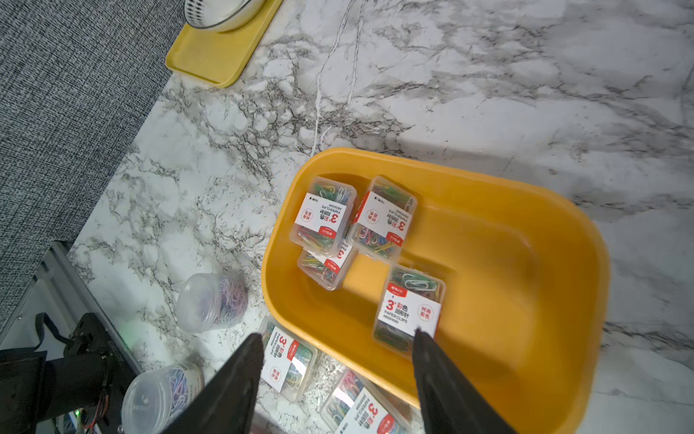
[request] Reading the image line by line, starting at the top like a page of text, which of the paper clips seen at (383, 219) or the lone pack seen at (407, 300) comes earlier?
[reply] the paper clips
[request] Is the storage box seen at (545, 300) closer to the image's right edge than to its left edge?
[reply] yes
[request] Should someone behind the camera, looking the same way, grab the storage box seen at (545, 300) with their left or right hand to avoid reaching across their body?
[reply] right
